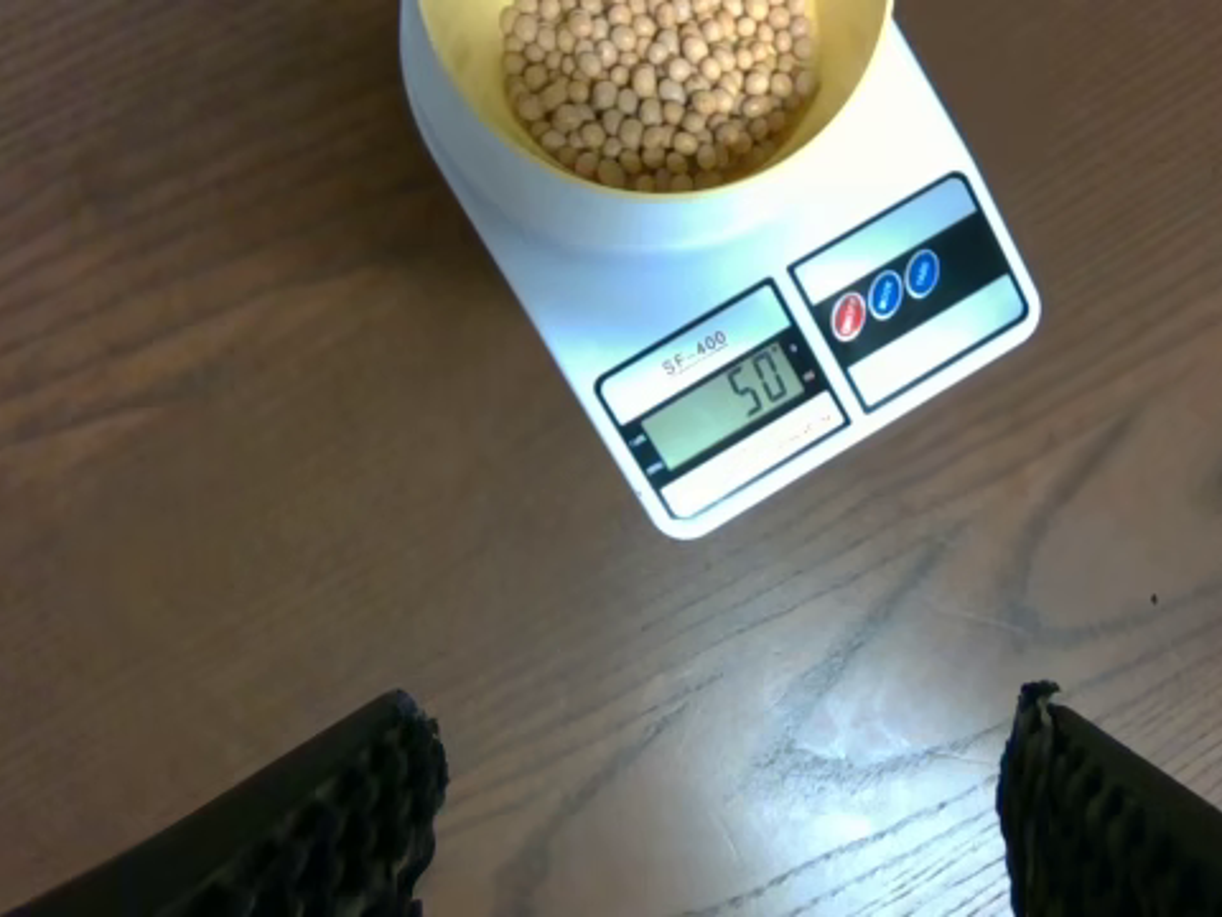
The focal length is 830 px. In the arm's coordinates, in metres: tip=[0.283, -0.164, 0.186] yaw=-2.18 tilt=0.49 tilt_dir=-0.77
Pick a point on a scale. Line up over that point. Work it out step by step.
Scale: at (759, 317)
Spot straight below the gripper: (678, 571)
Gap right in the image ~ 0.025 m
Gap up in the image ~ 0.085 m
Image right, in the arm's axes = (cos(yaw), sin(yaw)) = (cos(-2.18), sin(-2.18)) = (-0.572, -0.820)
Image up, in the arm's axes = (-sin(yaw), cos(yaw)) = (0.820, -0.572)
Move = gap right * image right + gap up * image up = 0.025 * (-0.572, -0.820) + 0.085 * (0.820, -0.572) = (0.055, -0.069) m
New position = tip + move = (0.283, -0.164) + (0.055, -0.069) = (0.338, -0.233) m
Length of the move = sqrt(0.055**2 + (-0.069)**2) = 0.088 m
Already lined up (within 0.02 m)? 0.088 >= 0.02, so no
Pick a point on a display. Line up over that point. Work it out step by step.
Display: at (754, 385)
Spot straight below the gripper: (678, 571)
Gap right in the image ~ 0.024 m
Gap up in the image ~ 0.063 m
Image right, in the arm's axes = (cos(yaw), sin(yaw)) = (cos(-2.18), sin(-2.18)) = (-0.572, -0.820)
Image up, in the arm's axes = (-sin(yaw), cos(yaw)) = (0.820, -0.572)
Move = gap right * image right + gap up * image up = 0.024 * (-0.572, -0.820) + 0.063 * (0.820, -0.572) = (0.038, -0.056) m
New position = tip + move = (0.283, -0.164) + (0.038, -0.056) = (0.321, -0.220) m
Length of the move = sqrt(0.038**2 + (-0.056)**2) = 0.068 m
Already lined up (within 0.02 m)? 0.068 >= 0.02, so no
